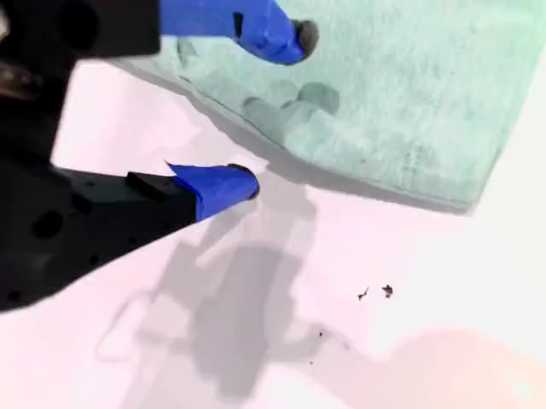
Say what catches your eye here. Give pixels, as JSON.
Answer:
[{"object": "fabric", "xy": [409, 95]}]

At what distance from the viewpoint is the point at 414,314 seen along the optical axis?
74 mm
